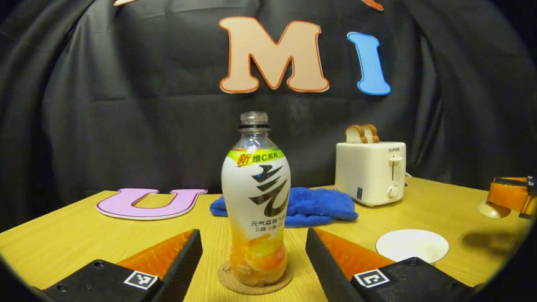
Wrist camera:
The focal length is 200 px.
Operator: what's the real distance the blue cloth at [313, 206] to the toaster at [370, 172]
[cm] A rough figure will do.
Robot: 17
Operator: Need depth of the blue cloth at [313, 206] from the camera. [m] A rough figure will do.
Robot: 0.40
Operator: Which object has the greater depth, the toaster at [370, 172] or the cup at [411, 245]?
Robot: toaster
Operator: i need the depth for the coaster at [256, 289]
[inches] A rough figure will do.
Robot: 7
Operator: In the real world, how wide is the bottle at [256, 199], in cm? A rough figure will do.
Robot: 5
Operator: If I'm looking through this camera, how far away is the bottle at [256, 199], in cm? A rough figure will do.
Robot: 15
